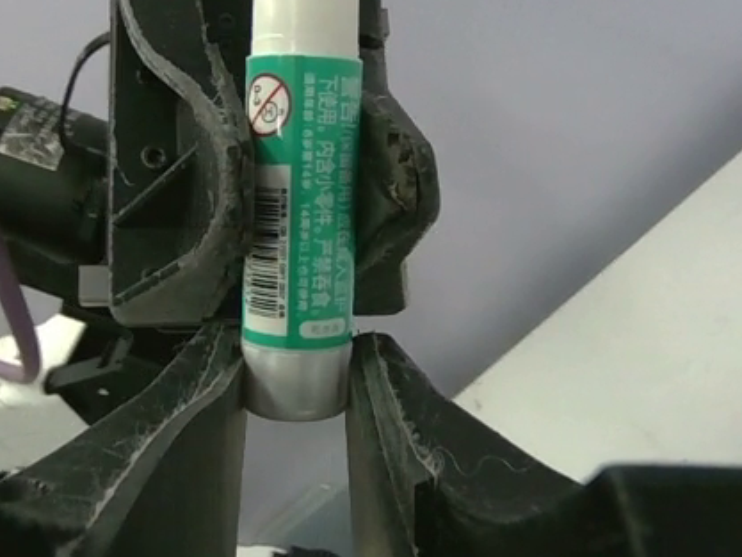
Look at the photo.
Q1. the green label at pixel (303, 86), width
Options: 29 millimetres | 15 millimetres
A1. 15 millimetres

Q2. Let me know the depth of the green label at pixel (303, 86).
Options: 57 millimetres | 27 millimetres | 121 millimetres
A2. 121 millimetres

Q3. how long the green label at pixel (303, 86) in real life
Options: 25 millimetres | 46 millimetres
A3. 46 millimetres

